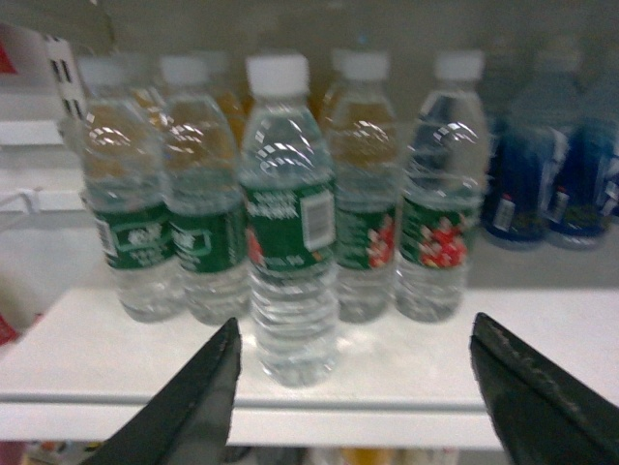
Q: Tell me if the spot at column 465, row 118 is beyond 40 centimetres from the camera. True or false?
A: False
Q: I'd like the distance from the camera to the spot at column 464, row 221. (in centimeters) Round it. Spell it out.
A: Thirty centimetres
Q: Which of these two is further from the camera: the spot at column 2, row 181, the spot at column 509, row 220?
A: The spot at column 2, row 181
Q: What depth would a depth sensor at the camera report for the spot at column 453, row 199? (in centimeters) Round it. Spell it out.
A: Twenty-nine centimetres
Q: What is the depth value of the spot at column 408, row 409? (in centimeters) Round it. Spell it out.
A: Twenty-eight centimetres
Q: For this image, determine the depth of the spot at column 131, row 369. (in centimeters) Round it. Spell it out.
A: Thirty-one centimetres
